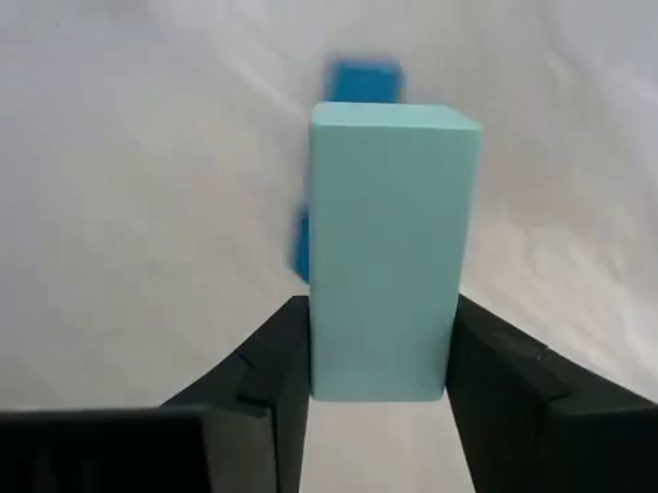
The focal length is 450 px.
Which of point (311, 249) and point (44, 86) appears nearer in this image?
point (311, 249)

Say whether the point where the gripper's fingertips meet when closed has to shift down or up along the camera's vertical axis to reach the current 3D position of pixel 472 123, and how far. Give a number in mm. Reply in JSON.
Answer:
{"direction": "up", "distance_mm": 41}

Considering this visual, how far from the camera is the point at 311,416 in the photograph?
0.247m

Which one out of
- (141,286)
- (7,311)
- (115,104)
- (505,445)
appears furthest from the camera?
(7,311)

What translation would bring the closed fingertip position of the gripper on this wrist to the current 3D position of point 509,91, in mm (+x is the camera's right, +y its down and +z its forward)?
(60, -82, 70)

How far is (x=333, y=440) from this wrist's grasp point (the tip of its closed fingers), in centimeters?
16.5

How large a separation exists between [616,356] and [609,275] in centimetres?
3.9

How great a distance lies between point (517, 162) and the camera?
0.608ft

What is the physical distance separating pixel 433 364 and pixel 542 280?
123 mm

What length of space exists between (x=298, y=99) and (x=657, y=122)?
0.483 feet

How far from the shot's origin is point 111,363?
0.275 metres

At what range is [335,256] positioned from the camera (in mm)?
87

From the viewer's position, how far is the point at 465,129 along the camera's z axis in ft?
0.256

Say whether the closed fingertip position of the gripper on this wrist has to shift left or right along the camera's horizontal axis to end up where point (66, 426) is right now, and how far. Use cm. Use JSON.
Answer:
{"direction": "left", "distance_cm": 3.5}

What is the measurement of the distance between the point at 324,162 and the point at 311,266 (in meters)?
0.021

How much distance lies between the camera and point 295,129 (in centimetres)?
20.7

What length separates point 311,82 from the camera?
0.654 ft

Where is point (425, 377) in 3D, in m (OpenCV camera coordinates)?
(0.021, 0.029, 0.097)

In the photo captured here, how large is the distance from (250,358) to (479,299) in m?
0.156

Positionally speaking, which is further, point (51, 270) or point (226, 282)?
point (51, 270)

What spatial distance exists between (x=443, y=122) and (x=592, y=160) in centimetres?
12.9

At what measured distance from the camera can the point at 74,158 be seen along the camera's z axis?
0.243 meters

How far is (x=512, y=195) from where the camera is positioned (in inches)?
7.46

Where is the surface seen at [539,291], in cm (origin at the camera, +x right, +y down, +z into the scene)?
(9.4, 2.0, 19.7)

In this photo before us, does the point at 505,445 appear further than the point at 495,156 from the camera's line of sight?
No

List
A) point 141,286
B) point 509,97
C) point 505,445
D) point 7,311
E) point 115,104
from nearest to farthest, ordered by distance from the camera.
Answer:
point 505,445 < point 509,97 < point 115,104 < point 141,286 < point 7,311

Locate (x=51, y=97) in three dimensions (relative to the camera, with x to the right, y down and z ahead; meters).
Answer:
(-0.145, -0.078, 0.236)
